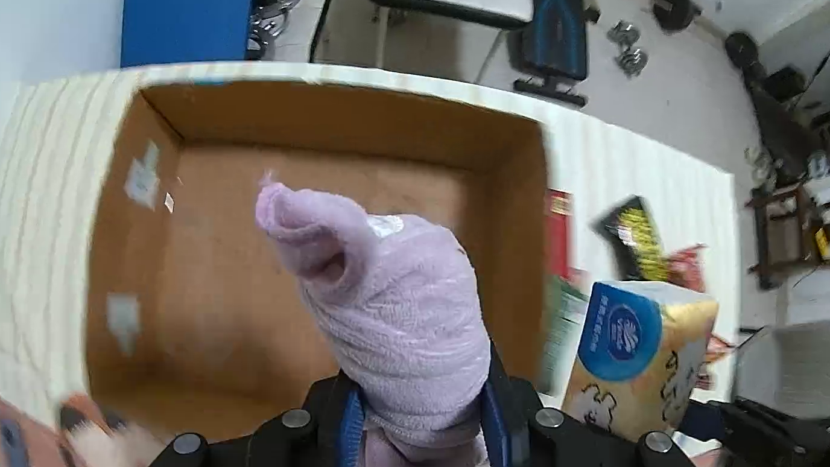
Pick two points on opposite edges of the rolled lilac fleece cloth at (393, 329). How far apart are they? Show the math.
True span: about 4.1 cm
Edges: (334, 354), (478, 295)
Span in pixels = sqrt((478 - 334)^2 + (354 - 295)^2) = 156 px
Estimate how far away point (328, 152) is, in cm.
33.3
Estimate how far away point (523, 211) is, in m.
0.282
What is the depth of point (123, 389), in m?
0.210
